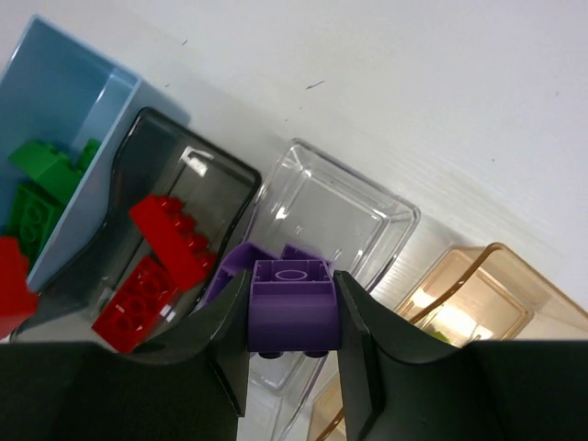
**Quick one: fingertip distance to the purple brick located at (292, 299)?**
Around 1.0 in

